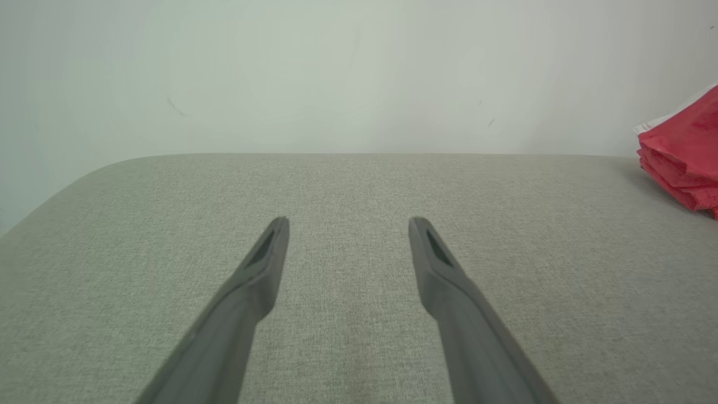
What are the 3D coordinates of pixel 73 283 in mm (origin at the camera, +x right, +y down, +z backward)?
(-201, 57, -191)

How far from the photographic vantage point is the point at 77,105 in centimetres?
46.0

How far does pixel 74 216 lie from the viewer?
10.12 inches

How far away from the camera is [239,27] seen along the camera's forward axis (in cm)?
44.6

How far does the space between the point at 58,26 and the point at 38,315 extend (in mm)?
475

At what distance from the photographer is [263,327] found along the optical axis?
17.1cm

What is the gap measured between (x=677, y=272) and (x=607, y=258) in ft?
0.181

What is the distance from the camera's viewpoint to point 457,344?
0.213ft

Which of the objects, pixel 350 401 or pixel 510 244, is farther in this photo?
pixel 510 244

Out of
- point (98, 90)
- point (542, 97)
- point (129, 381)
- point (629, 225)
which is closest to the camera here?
point (129, 381)

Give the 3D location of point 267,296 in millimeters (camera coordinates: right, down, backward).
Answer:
(-25, 26, -80)

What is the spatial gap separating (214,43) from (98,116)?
0.787ft

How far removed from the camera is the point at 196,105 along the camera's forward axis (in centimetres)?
49.0

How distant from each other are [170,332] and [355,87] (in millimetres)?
454

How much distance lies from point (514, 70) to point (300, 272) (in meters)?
0.533

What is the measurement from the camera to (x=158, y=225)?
0.803 ft

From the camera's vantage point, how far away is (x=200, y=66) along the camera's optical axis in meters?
0.463

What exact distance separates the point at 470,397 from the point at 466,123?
57.9cm

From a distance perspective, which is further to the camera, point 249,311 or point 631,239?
point 631,239

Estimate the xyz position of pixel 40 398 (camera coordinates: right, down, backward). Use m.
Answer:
(-0.164, 0.101, -0.131)

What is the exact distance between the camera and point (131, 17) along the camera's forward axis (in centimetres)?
41.7

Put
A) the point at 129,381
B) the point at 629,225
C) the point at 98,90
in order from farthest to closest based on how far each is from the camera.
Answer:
the point at 98,90, the point at 629,225, the point at 129,381
